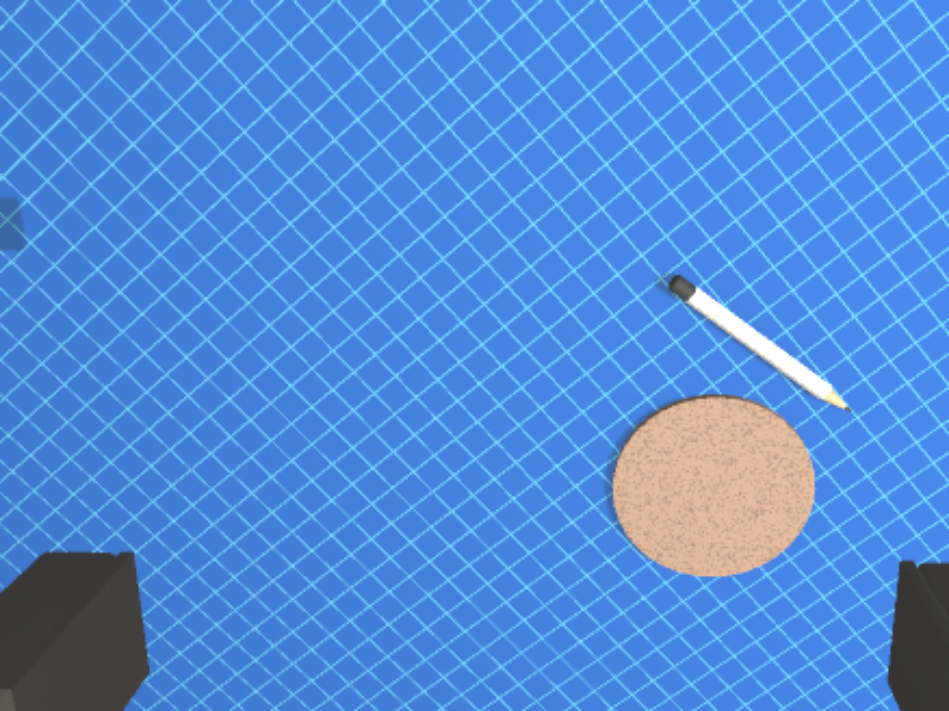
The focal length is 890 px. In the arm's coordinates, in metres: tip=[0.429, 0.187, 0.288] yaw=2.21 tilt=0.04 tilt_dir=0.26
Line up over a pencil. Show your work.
Pencil: at (755, 341)
Going straight down, the gripper lands at: (576, 202)
Error right in the picture ~ 0.080 m
Error up in the picture ~ -0.060 m
Picture right, in the arm's axes = (cos(yaw), sin(yaw)) = (cos(2.21), sin(2.21)) = (-0.597, 0.803)
Picture up, in the arm's axes = (-sin(yaw), cos(yaw)) = (-0.803, -0.597)
Move = error right * picture right + error up * picture up = 0.080 * (-0.597, 0.803) + (-0.060) * (-0.803, -0.597) = (0.000, 0.100) m
Goal = tip + move = (0.429, 0.187) + (0.000, 0.100) = (0.429, 0.287) m
Length of the move = sqrt(0.000**2 + 0.100**2) = 0.100 m
Lined up to begin with (within 0.02 m)? 0.100 >= 0.02, so no
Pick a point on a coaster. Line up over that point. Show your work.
Coaster: at (713, 486)
Going straight down, the gripper lands at: (576, 202)
Error right in the picture ~ 0.066 m
Error up in the picture ~ -0.134 m
Picture right, in the arm's axes = (cos(yaw), sin(yaw)) = (cos(2.21), sin(2.21)) = (-0.597, 0.803)
Picture up, in the arm's axes = (-sin(yaw), cos(yaw)) = (-0.803, -0.597)
Move = error right * picture right + error up * picture up = 0.066 * (-0.597, 0.803) + (-0.134) * (-0.803, -0.597) = (0.068, 0.133) m
Goal = tip + move = (0.429, 0.187) + (0.068, 0.133) = (0.497, 0.320) m
Length of the move = sqrt(0.068**2 + 0.133**2) = 0.149 m
Lined up to begin with (within 0.02 m)? 0.149 >= 0.02, so no
